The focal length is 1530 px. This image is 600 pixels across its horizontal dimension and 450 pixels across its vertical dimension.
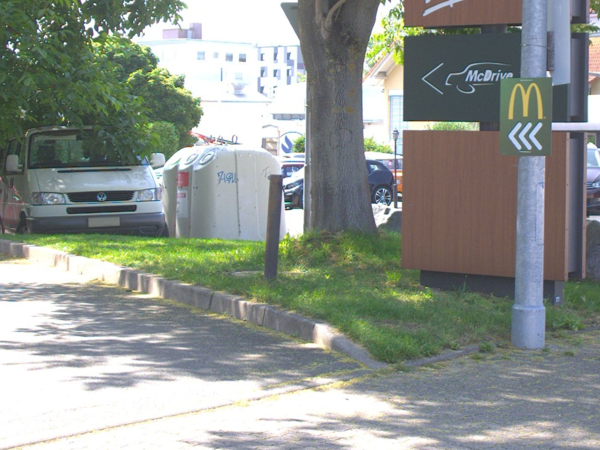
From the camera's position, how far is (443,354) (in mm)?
9398

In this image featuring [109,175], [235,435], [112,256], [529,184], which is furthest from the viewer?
[109,175]

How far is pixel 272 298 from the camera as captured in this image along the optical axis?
11.0 m

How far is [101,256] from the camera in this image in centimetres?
1445

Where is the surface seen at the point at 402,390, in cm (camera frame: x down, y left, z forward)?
(90, -56, 845)

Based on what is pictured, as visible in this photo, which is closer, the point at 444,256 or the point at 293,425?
the point at 293,425

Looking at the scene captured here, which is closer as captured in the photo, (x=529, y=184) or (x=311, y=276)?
(x=529, y=184)

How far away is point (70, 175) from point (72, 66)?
188 centimetres

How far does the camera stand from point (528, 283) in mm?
11483

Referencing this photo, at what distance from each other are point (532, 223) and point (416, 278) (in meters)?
2.64

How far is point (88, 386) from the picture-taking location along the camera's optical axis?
322 inches

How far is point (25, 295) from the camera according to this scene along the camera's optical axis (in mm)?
12559

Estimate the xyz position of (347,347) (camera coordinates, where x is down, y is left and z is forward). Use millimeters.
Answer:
(750, -291, 9471)

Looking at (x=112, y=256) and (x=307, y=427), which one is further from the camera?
(x=112, y=256)

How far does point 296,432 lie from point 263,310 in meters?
3.64

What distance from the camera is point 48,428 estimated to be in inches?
279

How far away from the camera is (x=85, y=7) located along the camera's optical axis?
22338 mm

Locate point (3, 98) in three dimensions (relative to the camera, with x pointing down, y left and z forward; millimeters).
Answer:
(-1530, 3596, 18586)

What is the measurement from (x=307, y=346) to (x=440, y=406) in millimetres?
1871

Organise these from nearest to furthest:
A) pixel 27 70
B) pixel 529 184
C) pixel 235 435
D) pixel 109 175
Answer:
pixel 235 435 → pixel 529 184 → pixel 109 175 → pixel 27 70

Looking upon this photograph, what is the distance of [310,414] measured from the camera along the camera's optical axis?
25.6 ft

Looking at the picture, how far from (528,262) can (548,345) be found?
62.9 inches

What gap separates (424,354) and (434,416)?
5.12 feet
